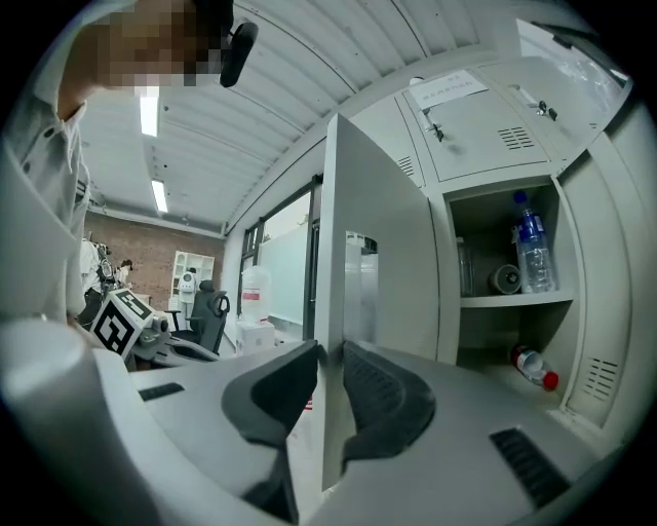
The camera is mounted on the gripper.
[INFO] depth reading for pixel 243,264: 3.53 m
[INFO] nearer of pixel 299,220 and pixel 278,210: Pixel 299,220
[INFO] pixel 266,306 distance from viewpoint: 1.33 m
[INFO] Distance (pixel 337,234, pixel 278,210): 2.83 m
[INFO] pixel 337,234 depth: 0.12 m
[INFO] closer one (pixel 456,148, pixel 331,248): Pixel 331,248
